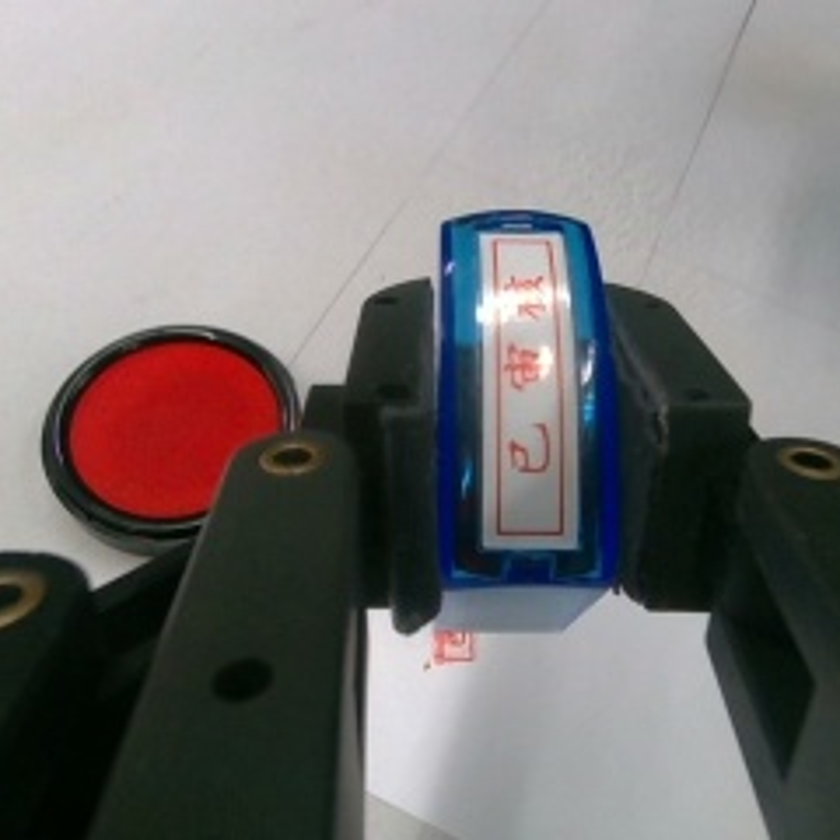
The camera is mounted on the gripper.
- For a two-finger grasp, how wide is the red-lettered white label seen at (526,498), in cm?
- 1.1 centimetres.
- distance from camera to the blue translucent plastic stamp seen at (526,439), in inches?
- 3.7 inches.
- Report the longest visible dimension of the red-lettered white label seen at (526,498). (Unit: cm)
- 4.0 centimetres.
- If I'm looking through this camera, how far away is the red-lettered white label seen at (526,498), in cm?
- 9.3 centimetres.
